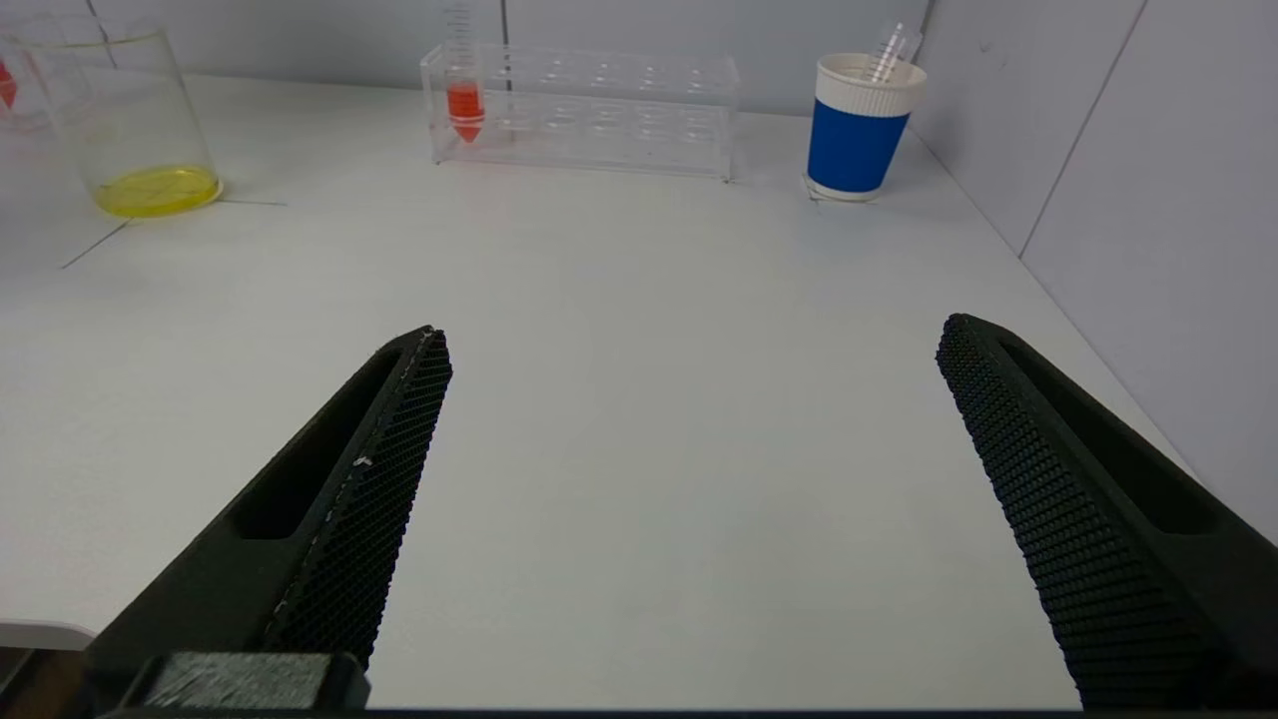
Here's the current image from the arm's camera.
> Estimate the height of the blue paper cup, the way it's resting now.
Approximately 8.9 centimeters
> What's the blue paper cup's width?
Approximately 6.3 centimeters
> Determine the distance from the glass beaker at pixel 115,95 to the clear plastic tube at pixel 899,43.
Approximately 58.3 centimeters
